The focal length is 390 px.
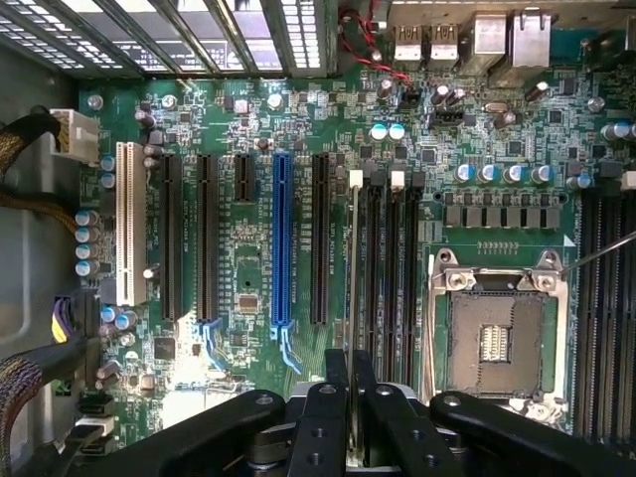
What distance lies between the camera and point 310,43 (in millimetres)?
170

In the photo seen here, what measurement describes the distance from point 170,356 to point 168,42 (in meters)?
0.162

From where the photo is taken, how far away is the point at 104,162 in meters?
0.208

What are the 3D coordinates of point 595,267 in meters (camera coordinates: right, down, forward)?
(0.147, 0.013, 0.204)

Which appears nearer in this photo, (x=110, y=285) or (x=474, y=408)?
(x=474, y=408)

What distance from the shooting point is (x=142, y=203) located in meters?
0.211

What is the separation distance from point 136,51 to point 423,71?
0.473ft

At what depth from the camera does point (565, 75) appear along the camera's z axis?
0.674ft

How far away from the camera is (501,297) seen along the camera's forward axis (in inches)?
8.23

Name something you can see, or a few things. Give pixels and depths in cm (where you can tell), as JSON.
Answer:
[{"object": "white latch", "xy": [356, 180], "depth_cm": 19.3}, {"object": "bare processor socket", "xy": [494, 333], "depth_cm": 21.0}, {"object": "ram", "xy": [352, 268]}]

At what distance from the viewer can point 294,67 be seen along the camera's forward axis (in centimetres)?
19.7

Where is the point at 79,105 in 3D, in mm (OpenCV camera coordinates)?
(-134, -77, 217)

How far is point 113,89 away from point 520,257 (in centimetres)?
24.1

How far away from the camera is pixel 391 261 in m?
0.210

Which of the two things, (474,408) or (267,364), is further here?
(267,364)

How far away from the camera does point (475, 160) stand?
0.209 metres

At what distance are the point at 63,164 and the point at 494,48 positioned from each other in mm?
227

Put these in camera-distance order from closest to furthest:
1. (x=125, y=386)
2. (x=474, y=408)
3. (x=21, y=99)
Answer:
(x=474, y=408) → (x=21, y=99) → (x=125, y=386)
